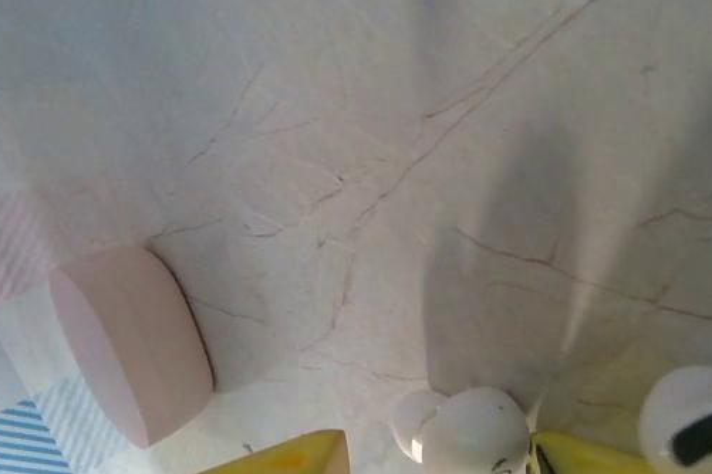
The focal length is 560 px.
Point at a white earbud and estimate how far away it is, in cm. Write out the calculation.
Position in the image: (472, 447)
Edge pixels: (424, 466), (512, 398)
Size in pixels = sqrt((512 - 424)**2 + (466 - 398)**2) = 111 px
Physical size ~ 1.7 cm
Depth = focal length * physical size / size in pixels = 560 * 1.7 / 111 = 8.6 cm
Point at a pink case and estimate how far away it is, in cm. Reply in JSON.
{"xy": [128, 341], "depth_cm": 14.6}
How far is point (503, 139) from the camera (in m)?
0.074
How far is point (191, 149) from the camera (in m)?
0.128
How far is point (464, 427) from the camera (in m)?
0.084
